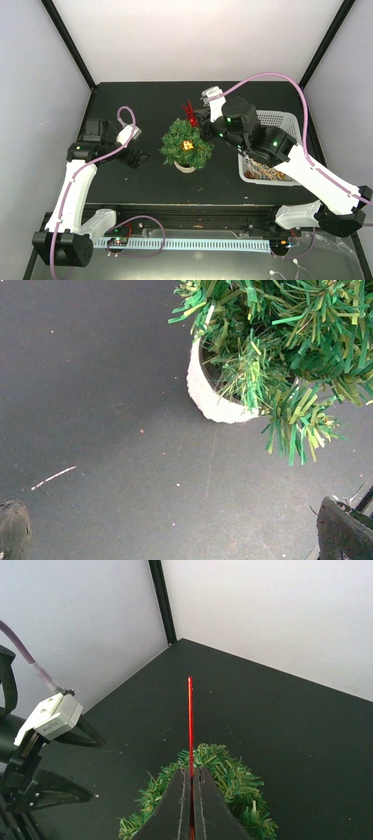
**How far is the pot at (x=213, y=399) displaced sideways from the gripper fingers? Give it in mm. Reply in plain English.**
33 mm to the right.

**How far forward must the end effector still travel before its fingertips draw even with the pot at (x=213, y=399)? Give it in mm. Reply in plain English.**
The pot at (x=213, y=399): 182 mm.

